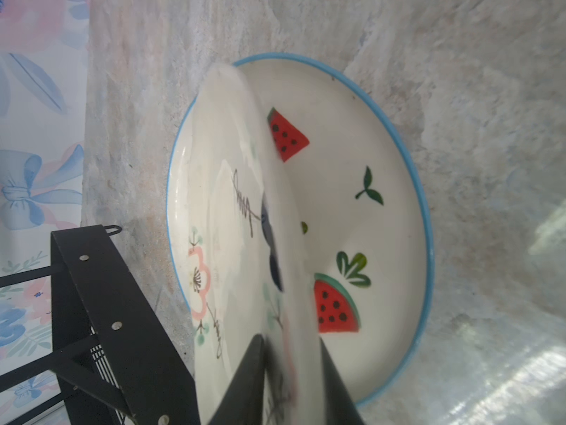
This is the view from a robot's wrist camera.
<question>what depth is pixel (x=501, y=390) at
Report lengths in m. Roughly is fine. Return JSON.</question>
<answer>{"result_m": 0.10}</answer>
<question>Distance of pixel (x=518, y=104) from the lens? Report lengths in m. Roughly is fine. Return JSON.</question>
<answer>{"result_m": 0.09}</answer>
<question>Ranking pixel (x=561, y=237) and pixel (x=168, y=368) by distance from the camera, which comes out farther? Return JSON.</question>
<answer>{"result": "pixel (x=168, y=368)"}</answer>
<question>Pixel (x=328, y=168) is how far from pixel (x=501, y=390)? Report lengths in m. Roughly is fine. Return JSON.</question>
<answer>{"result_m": 0.12}</answer>
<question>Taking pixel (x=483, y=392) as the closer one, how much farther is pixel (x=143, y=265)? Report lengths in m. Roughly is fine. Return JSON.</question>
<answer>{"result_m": 0.20}</answer>
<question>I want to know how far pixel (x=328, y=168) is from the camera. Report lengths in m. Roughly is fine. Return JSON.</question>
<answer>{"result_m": 0.13}</answer>
